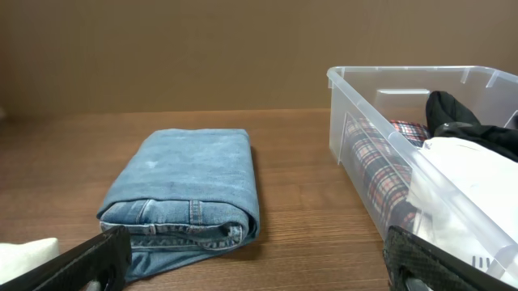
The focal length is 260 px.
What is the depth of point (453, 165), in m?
0.223
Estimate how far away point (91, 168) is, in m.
0.420
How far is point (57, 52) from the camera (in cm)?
53.7
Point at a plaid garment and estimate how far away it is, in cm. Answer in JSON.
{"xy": [384, 169], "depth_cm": 27.0}
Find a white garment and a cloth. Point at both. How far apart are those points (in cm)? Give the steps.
White garment: at (24, 257), depth ≈ 21.4 cm
Cloth: at (180, 198), depth ≈ 28.1 cm
Gap in the image plane ≈ 11.4 cm
Depth gap = 28.1 - 21.4 = 6.7 cm
Total distance = sqrt(gap in the image plane^2 + depth gap^2) = sqrt(11.4^2 + 6.7^2) = 13.2 cm
